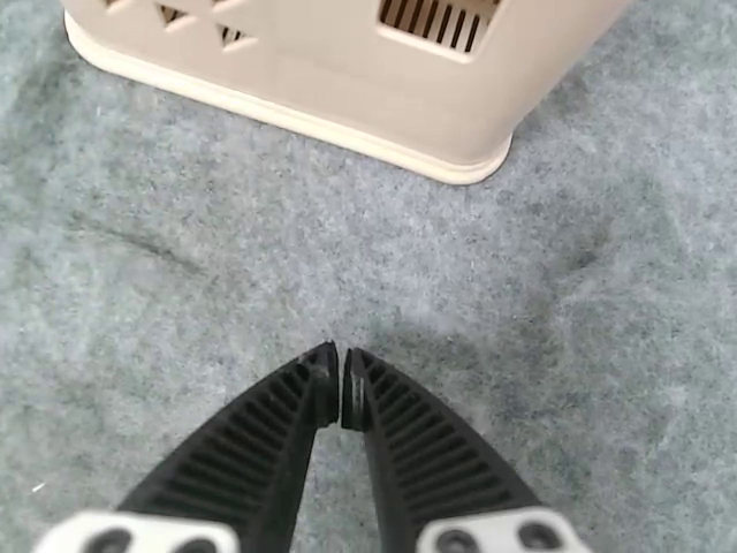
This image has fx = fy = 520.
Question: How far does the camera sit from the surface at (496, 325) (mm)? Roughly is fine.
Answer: roughly 159 mm

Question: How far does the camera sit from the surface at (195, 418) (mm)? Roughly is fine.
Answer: roughly 141 mm

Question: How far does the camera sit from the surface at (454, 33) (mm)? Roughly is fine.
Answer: roughly 140 mm

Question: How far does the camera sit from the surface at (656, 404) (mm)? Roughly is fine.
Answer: roughly 160 mm

